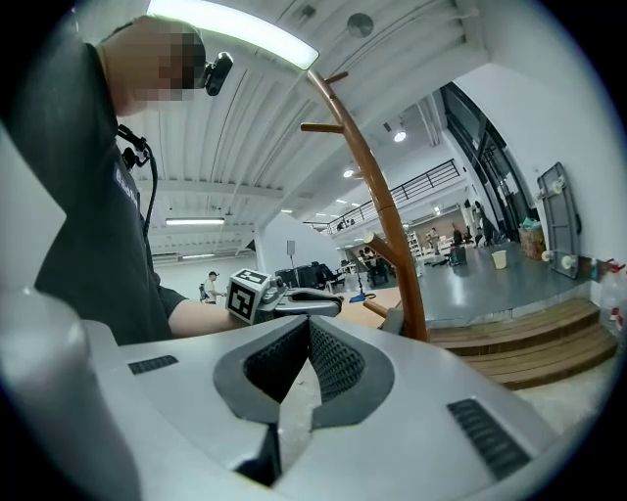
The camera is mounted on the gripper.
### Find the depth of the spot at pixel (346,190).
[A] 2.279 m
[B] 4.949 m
[B]

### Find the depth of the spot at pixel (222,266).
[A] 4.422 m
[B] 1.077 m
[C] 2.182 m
[A]

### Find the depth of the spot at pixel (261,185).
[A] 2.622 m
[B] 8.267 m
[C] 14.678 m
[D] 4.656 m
[A]

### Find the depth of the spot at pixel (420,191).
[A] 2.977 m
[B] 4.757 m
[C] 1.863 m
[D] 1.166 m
[B]

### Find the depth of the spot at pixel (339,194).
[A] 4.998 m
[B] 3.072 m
[A]

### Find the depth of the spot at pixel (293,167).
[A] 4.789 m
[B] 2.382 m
[B]

